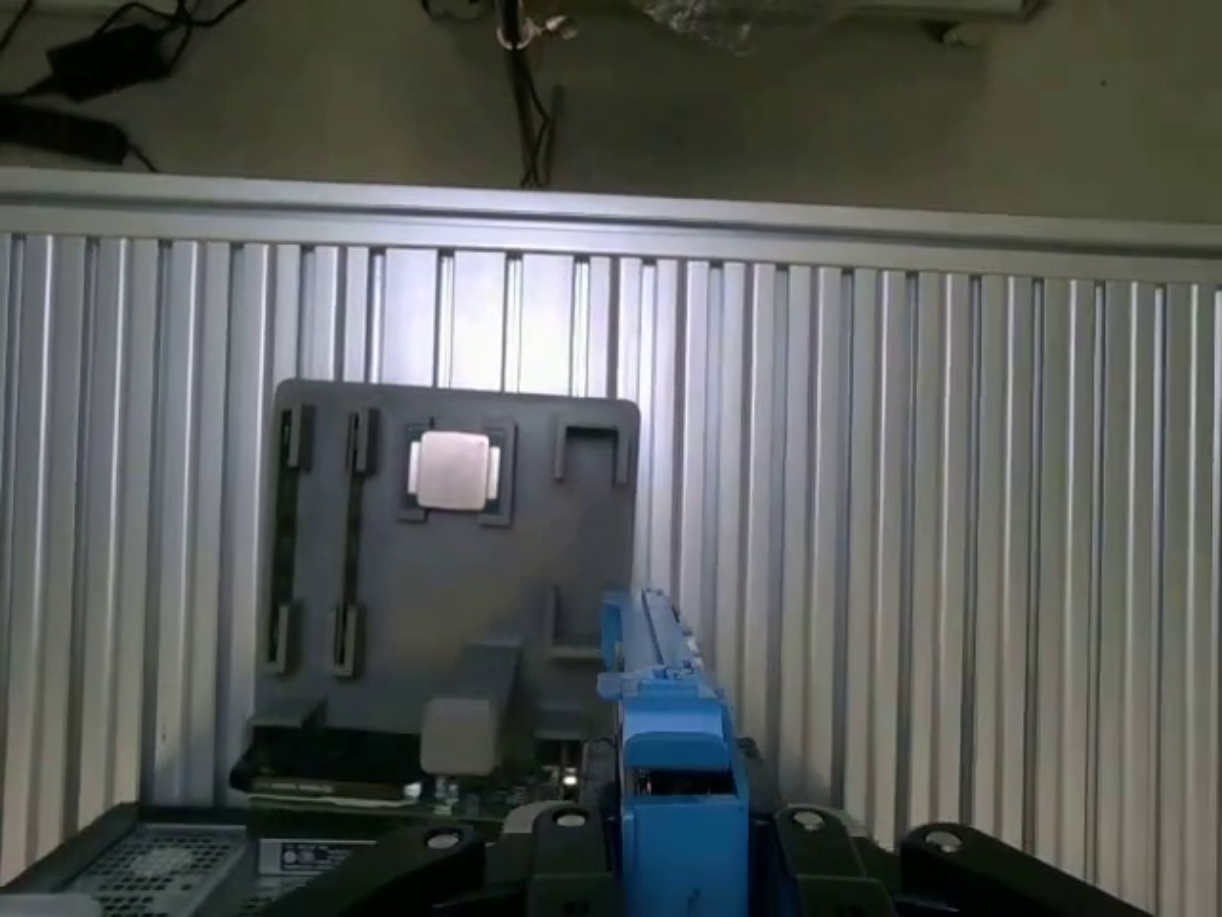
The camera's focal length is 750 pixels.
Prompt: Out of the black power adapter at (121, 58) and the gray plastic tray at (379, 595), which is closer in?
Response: The gray plastic tray

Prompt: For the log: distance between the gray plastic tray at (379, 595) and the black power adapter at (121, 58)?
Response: Approx. 1288 mm

